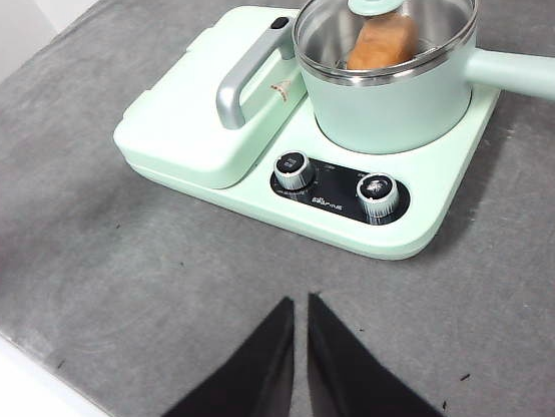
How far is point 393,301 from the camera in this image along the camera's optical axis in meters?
0.379

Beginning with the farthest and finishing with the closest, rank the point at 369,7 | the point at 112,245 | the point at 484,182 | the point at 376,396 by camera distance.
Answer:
the point at 112,245 > the point at 484,182 > the point at 369,7 > the point at 376,396

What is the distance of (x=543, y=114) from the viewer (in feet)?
1.467

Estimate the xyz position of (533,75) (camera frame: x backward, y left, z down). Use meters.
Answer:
(-0.325, -0.188, -0.098)

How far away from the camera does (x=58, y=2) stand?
4.589 ft

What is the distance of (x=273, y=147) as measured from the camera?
1.480ft

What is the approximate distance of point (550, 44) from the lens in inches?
19.76

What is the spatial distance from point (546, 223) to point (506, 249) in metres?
0.043

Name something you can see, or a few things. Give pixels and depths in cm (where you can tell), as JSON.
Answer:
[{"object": "potato", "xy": [381, 43], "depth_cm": 37.2}, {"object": "glass lid", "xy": [390, 9]}]

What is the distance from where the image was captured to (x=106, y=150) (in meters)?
0.624

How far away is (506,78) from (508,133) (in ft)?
0.407

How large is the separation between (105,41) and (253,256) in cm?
58.0

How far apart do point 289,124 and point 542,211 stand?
9.84 inches

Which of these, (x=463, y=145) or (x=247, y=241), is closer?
(x=463, y=145)

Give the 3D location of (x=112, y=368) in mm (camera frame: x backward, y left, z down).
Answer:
(-422, 149, 145)

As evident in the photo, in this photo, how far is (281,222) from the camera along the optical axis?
0.415 m

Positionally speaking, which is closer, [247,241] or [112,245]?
[247,241]

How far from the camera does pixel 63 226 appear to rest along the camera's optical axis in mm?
558
